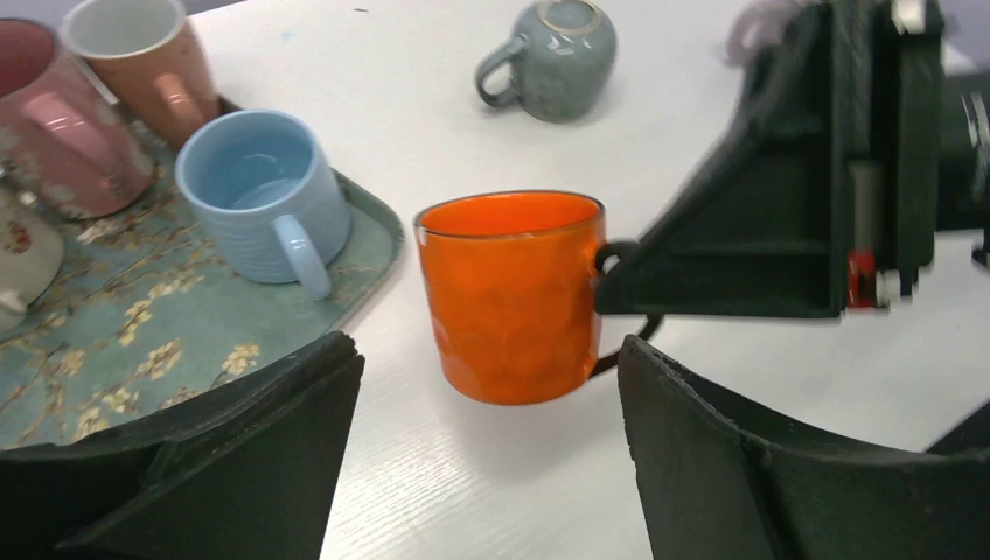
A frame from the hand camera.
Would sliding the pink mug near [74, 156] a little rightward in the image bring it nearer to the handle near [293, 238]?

yes

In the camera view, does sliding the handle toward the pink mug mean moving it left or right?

left

